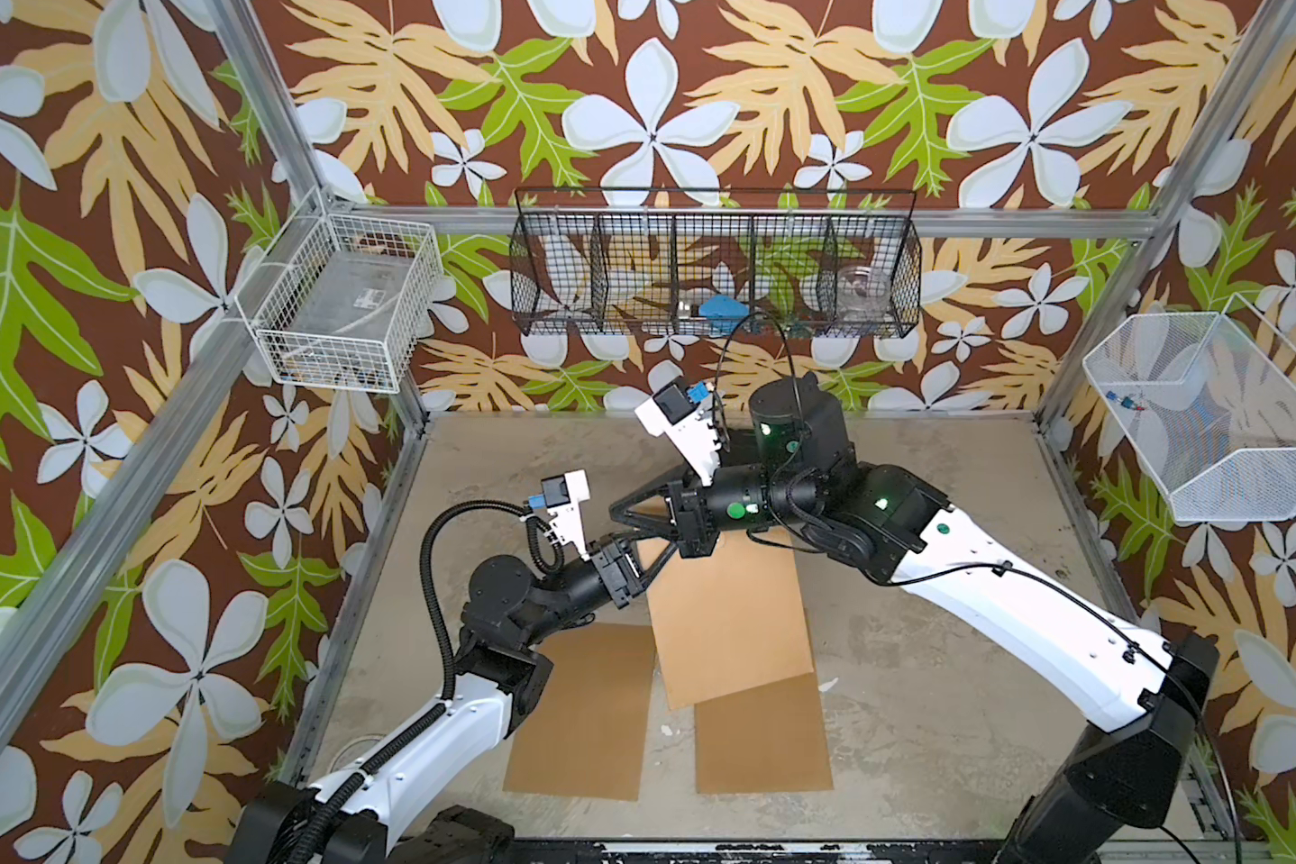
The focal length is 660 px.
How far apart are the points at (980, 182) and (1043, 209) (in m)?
0.113
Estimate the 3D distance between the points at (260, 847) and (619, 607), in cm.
32.3
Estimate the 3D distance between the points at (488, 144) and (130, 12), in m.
0.363
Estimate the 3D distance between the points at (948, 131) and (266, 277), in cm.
89.2
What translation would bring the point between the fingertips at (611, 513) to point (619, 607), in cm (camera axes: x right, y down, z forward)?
0.5, 9.3, 2.6
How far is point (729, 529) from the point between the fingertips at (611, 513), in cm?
12.0
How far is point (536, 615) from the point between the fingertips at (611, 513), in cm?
12.0
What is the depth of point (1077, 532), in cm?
109.7
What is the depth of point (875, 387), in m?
1.228
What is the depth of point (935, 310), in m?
1.094
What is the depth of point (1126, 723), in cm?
44.0
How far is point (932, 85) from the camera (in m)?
0.825
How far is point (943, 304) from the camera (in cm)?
108.5
